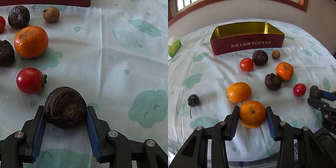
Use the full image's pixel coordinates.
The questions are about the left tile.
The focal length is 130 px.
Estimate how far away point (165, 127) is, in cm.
11.4
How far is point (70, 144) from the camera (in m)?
0.110
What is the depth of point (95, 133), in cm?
8.2
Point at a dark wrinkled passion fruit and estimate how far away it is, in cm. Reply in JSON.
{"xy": [65, 110], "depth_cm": 10.6}
